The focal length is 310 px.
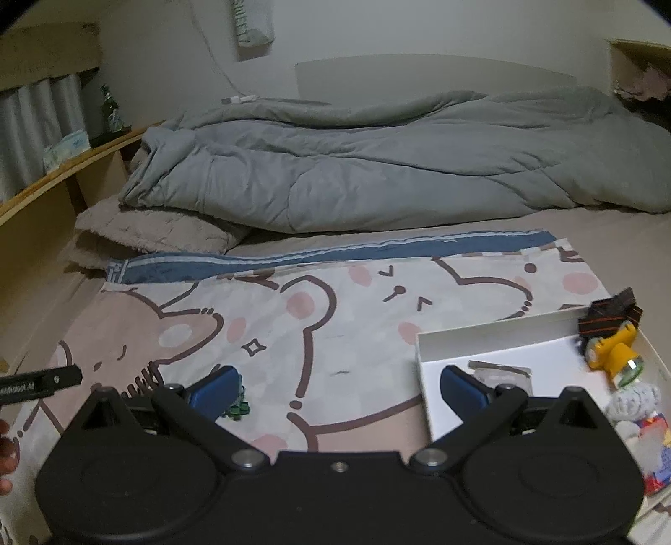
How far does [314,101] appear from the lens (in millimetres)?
967

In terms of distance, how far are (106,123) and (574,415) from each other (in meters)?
1.461

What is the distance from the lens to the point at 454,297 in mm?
435

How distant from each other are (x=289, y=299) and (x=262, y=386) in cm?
15.0

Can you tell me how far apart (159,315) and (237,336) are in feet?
0.583

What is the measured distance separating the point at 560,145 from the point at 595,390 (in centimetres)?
66.4

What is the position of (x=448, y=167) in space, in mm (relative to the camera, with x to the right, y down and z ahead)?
(236, -272, 626)

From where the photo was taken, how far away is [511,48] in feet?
2.573

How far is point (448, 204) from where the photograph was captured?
62.0 centimetres

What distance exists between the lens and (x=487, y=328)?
1.094 feet

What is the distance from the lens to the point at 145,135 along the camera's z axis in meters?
0.579

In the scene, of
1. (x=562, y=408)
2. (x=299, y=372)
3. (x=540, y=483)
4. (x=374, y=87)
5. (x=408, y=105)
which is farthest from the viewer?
(x=374, y=87)

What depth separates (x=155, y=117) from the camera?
97.4 cm

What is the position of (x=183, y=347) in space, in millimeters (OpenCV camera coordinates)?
(-242, 87, 431)

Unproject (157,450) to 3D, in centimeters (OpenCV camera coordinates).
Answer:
(-3.9, 3.4, 5.1)

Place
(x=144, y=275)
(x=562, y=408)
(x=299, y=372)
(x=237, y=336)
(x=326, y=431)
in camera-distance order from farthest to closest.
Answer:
(x=144, y=275)
(x=237, y=336)
(x=299, y=372)
(x=326, y=431)
(x=562, y=408)

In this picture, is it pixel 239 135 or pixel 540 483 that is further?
pixel 239 135

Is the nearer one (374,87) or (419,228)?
(419,228)

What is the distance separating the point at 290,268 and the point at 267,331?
0.115m

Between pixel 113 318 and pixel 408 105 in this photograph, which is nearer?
pixel 113 318

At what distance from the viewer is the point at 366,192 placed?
0.632 metres

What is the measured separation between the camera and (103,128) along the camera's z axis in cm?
88.5

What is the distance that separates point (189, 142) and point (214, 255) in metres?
0.287
